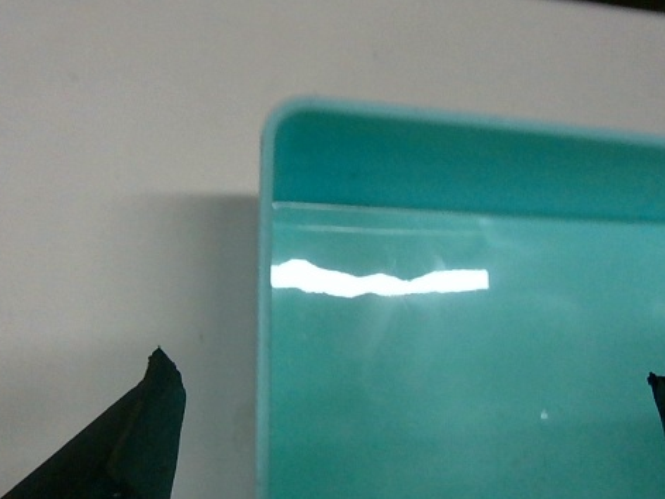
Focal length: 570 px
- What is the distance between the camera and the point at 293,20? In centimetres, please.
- ~29.4 cm
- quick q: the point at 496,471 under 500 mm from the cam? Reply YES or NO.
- YES
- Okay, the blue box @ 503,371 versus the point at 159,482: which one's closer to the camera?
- the point at 159,482
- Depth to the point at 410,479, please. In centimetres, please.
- ~25.8 cm
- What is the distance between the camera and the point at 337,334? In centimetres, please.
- ~26.2 cm
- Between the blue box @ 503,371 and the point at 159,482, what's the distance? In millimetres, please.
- ~221 mm
